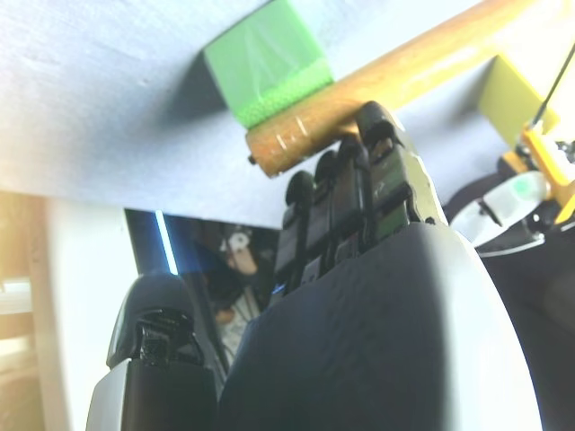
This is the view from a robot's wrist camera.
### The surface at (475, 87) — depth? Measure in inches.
13.1 inches

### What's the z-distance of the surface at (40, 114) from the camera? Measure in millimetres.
164 millimetres

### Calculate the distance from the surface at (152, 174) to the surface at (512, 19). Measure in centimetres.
25.4 centimetres

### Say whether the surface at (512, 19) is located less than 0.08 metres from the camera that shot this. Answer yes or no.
no

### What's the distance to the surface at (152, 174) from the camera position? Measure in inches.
9.6 inches

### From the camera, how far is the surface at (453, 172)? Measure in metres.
0.582 metres

